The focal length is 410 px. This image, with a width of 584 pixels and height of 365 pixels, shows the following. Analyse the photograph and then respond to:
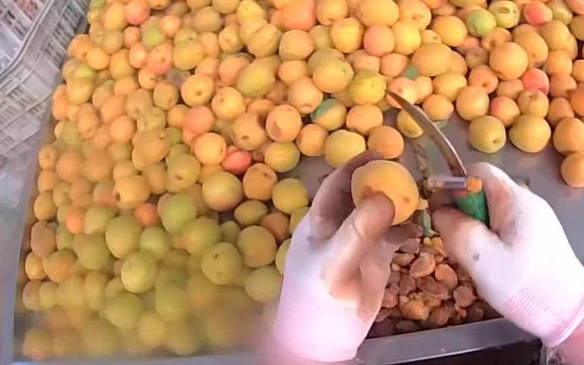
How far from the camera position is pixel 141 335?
0.42 meters

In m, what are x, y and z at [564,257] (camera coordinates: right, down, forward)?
(0.164, 0.042, 0.207)

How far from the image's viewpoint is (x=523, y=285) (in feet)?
0.67

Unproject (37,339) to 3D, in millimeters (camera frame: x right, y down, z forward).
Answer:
(-430, 223, 541)

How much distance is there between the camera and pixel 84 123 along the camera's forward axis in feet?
1.93

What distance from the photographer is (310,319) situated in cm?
26.4

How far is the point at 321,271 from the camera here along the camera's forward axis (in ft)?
0.84

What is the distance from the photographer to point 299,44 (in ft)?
1.65

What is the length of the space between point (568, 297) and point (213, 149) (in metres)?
0.41

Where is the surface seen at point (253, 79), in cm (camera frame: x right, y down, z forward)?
(-5.3, -13.4, 52.5)

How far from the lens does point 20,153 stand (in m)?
0.95

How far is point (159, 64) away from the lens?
1.905 feet

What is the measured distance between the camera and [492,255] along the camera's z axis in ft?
0.71
